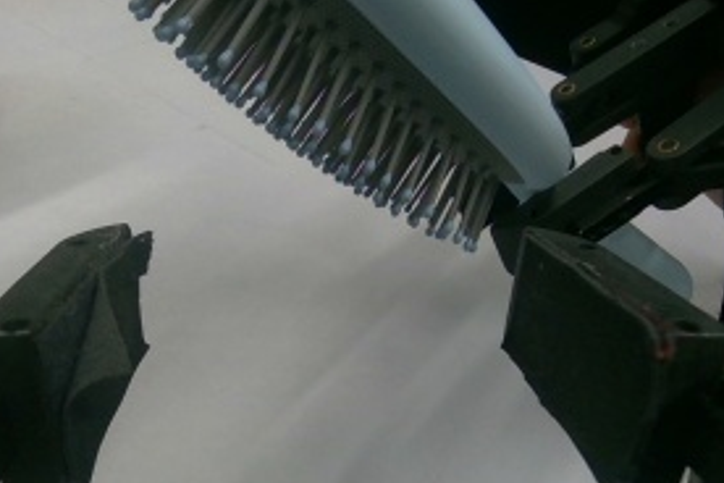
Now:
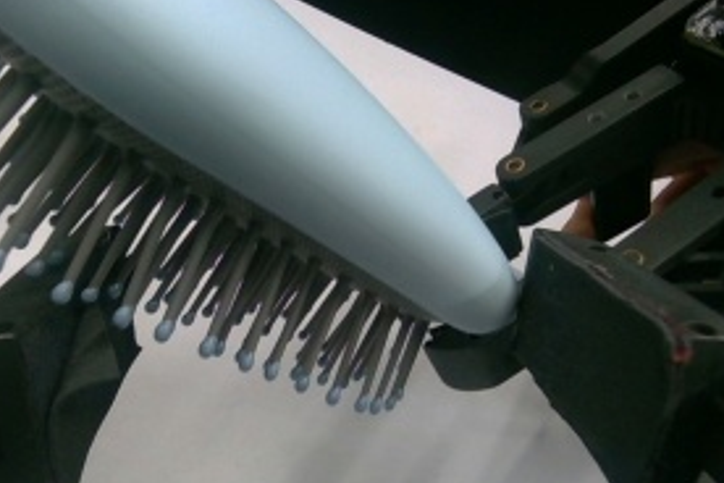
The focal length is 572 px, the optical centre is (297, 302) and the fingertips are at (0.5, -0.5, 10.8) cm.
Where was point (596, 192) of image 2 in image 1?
[641, 115]
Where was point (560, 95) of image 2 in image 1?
[606, 31]
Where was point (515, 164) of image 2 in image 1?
[567, 87]
